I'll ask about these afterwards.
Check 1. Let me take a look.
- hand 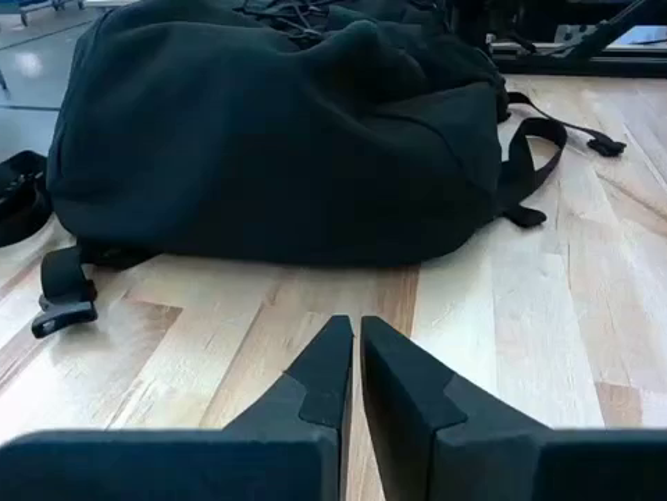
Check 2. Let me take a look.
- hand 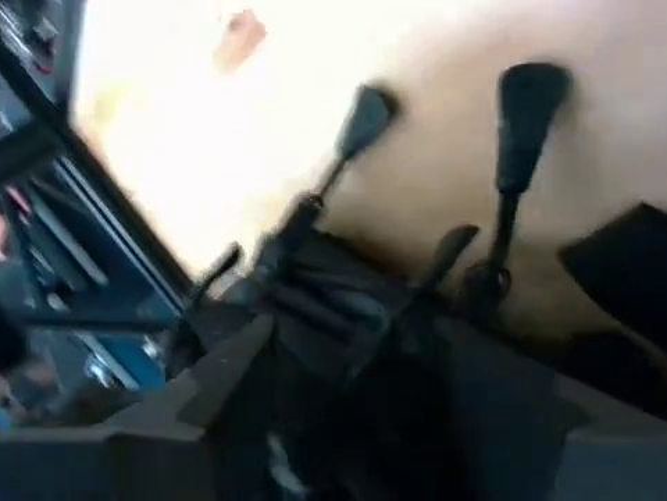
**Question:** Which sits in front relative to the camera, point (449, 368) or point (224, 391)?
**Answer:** Point (224, 391)

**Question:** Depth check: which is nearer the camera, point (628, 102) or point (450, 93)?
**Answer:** Point (628, 102)

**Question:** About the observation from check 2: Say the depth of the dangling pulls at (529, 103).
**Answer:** About 10.6 centimetres

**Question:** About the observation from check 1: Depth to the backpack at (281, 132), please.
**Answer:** About 25.9 centimetres

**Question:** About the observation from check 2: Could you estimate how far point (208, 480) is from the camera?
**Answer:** About 5.7 centimetres

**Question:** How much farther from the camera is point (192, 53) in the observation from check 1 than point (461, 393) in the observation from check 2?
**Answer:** 17.4 centimetres

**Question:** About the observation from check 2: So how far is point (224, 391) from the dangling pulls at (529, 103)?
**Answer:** About 9.2 centimetres

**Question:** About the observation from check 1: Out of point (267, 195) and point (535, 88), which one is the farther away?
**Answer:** Point (535, 88)

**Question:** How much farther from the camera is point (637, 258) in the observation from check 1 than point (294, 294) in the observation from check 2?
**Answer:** 15.6 centimetres

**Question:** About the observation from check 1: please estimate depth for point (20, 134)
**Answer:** About 308.7 centimetres

